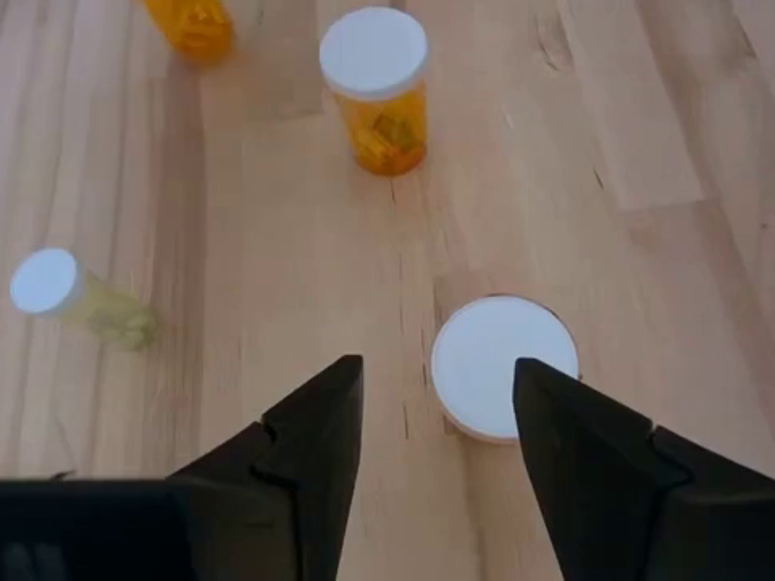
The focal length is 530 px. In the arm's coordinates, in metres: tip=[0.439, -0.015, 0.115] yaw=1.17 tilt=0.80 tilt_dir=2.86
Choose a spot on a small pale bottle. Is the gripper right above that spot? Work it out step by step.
Small pale bottle: pixel (58, 291)
Spot straight below the gripper: (456, 437)
Gap right in the image ≈ -0.143 m
Gap up in the image ≈ 0.055 m
Image right, in the arm's axes = (cos(yaw), sin(yaw)) = (cos(1.17), sin(1.17)) = (0.390, 0.921)
Image up, in the arm's axes = (-sin(yaw), cos(yaw)) = (-0.921, 0.390)
Move = gap right * image right + gap up * image up = -0.143 * (0.390, 0.921) + 0.055 * (-0.921, 0.390) = (-0.106, -0.110) m
New position = tip + move = (0.439, -0.015) + (-0.106, -0.110) = (0.333, -0.125) m
Distance to move = sqrt((-0.106)^2 + (-0.110)^2) = 0.153 m
Lined up (within 0.02 m)? 0.153 >= 0.02, so no
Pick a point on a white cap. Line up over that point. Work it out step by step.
White cap: pixel (373, 49)
Spot straight below the gripper: (456, 437)
Gap right in the image ≈ -0.026 m
Gap up in the image ≈ 0.153 m
Image right, in the arm's axes = (cos(yaw), sin(yaw)) = (cos(1.17), sin(1.17)) = (0.390, 0.921)
Image up, in the arm's axes = (-sin(yaw), cos(yaw)) = (-0.921, 0.390)
Move = gap right * image right + gap up * image up = -0.026 * (0.390, 0.921) + 0.153 * (-0.921, 0.390) = (-0.151, 0.036) m
New position = tip + move = (0.439, -0.015) + (-0.151, 0.036) = (0.288, 0.021) m
Distance to move = sqrt((-0.151)^2 + 0.036^2) = 0.155 m
Lined up already (within 0.02 m)? 0.155 >= 0.02, so no
